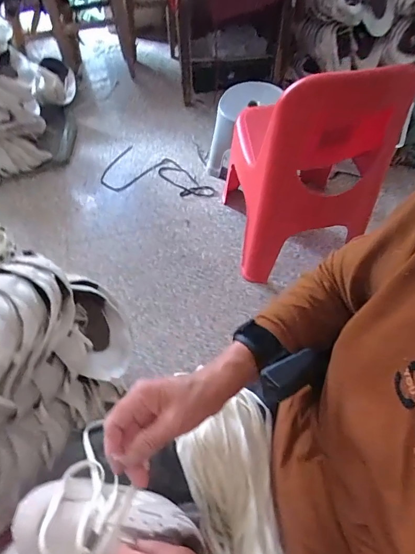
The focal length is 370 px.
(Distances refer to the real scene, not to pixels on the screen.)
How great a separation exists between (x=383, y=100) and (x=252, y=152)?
29.9 cm

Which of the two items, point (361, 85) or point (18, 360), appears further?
point (361, 85)

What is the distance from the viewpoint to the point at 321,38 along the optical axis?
1.47m

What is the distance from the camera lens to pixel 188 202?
1316 mm

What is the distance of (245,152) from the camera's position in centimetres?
99.6

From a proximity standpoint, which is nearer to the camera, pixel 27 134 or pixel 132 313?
pixel 132 313

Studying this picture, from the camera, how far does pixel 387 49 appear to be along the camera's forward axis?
148.3 centimetres

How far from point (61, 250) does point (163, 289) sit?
368 millimetres

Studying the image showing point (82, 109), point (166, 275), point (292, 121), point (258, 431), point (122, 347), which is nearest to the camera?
point (258, 431)

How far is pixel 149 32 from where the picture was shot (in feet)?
6.05

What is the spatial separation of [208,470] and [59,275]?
0.39 metres

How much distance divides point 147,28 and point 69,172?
3.053 ft

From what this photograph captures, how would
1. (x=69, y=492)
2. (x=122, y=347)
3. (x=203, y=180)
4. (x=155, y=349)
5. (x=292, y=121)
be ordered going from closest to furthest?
(x=69, y=492), (x=122, y=347), (x=292, y=121), (x=155, y=349), (x=203, y=180)

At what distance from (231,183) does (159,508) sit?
3.441ft

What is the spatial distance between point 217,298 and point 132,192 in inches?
20.27

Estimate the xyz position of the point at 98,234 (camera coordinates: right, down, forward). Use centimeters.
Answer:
(-36.3, -14.0, 123.5)

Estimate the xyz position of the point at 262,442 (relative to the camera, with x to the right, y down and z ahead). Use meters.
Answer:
(0.070, 0.211, 0.466)

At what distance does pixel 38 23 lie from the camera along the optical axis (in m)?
1.62

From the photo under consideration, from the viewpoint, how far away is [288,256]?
1210mm

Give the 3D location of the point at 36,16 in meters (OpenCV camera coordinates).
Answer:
(-0.724, -1.098, 1.618)

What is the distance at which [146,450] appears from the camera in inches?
13.40

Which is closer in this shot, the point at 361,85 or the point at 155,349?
the point at 361,85

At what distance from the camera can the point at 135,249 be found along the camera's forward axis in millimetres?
1201
